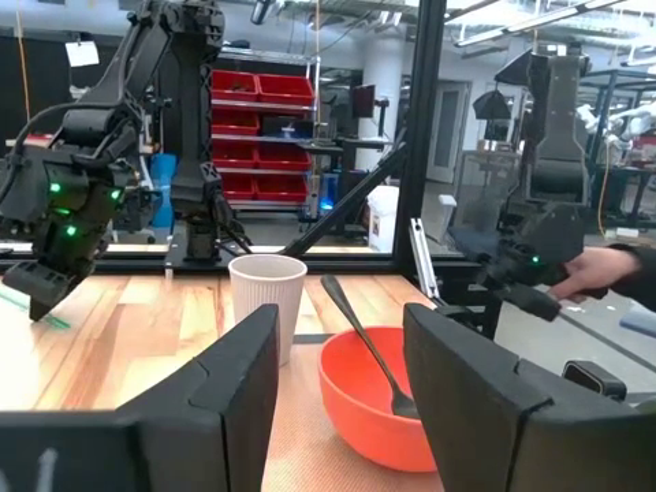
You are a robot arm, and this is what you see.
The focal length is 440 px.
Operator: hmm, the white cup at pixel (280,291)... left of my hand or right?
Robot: Should be left.
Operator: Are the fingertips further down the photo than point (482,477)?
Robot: No.
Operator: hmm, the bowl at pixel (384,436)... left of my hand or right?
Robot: Should be right.
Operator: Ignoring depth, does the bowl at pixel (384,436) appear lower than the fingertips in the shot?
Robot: Yes.
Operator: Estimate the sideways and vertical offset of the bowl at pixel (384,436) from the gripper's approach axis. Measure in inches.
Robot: To center the bowl at pixel (384,436) on the tool axis, the gripper moves 1.8 inches to the right and 6.7 inches down.
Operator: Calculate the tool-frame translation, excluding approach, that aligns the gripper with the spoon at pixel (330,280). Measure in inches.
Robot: Shift 0.6 inches to the right and 5.2 inches down.
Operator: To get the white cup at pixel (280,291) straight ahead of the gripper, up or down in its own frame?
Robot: You'd move down.
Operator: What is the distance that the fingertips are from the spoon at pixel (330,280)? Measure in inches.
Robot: Close to 13.8 inches.
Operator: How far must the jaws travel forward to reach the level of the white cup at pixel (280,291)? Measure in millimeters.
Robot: 309 millimeters.
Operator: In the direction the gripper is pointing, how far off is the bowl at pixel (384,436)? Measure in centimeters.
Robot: Looks like 14.7 centimeters.
